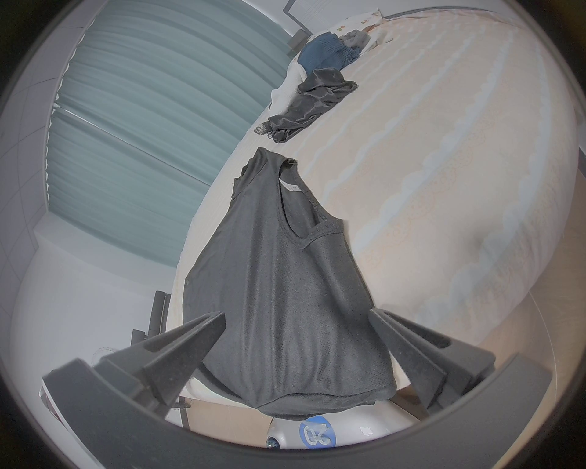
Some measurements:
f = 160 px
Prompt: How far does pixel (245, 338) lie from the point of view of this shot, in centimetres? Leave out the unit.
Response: 18.0

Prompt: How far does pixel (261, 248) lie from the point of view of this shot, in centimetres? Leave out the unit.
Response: 23.9

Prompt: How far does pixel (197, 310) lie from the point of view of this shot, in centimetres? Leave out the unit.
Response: 36.0

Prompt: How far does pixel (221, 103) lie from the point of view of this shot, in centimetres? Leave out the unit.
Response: 111.4

